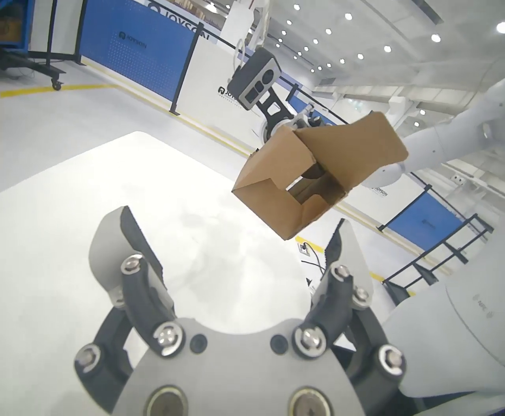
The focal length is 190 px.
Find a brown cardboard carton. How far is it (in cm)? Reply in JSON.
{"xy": [349, 152], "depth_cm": 13.9}
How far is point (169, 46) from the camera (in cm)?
240.2
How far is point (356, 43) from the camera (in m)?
4.301
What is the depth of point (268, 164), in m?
0.173
